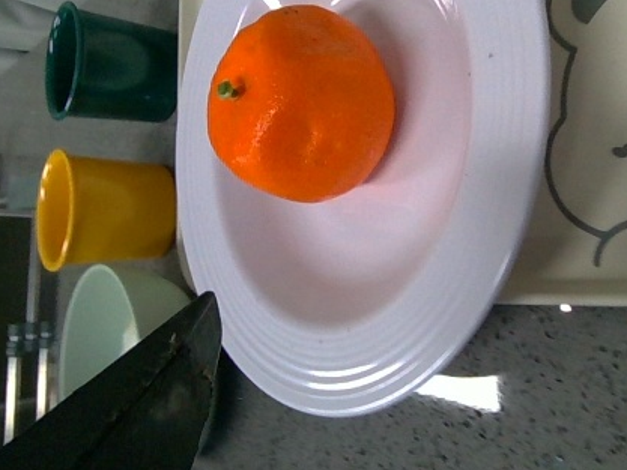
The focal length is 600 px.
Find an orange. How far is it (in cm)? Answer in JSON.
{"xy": [301, 92], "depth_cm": 20.4}
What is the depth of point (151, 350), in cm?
8.3
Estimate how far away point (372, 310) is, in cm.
21.6
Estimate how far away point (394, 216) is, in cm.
23.9
